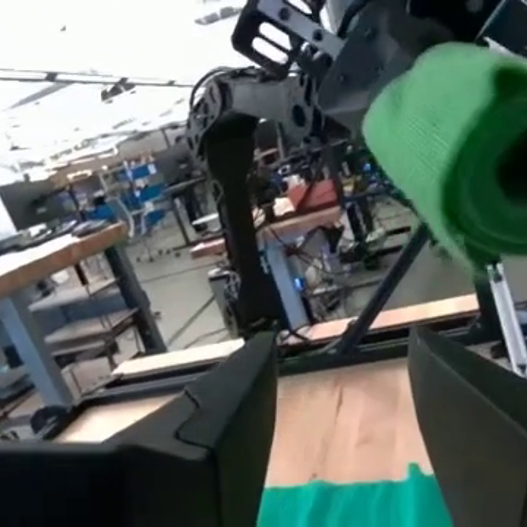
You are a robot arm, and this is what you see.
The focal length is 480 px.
Prompt: How far past the fingertips, in the pointing direction, is the green cloth at (395, 504)? In cm, please.
Response: 24.3

Prompt: What lateral offset do the fingertips have to make up to be aligned with the green cloth at (395, 504)? In cm, please.
Response: right by 7.6

